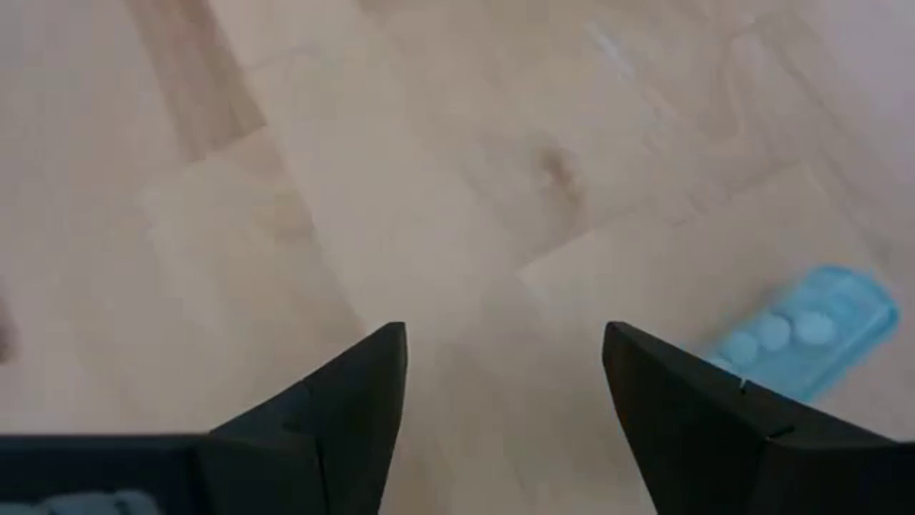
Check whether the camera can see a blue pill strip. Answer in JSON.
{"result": true}
